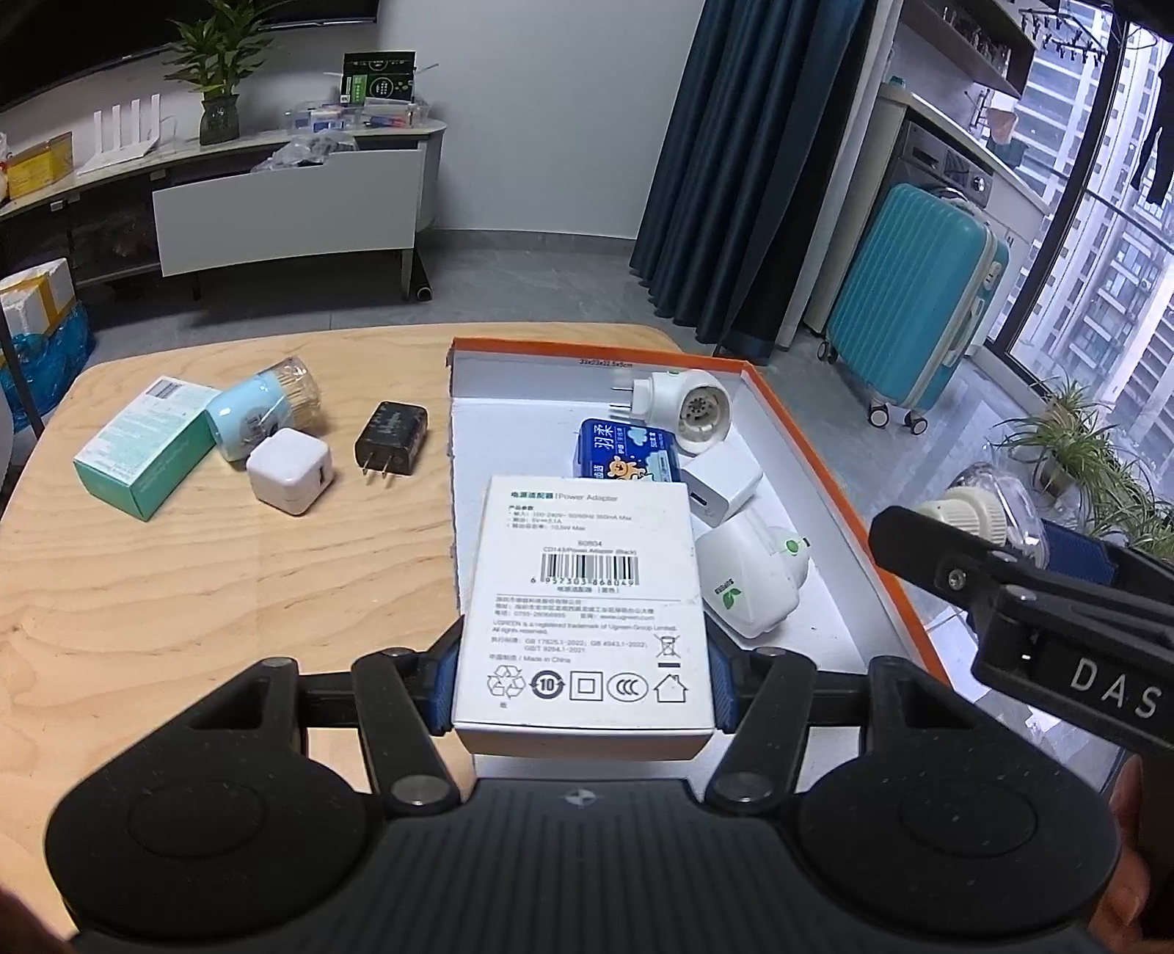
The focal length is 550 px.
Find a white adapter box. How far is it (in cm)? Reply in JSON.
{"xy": [588, 588], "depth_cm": 13.4}
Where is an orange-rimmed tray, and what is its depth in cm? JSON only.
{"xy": [822, 470], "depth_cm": 33.7}
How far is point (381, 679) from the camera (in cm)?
9.2
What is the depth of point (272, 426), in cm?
29.9
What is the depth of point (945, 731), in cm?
6.3
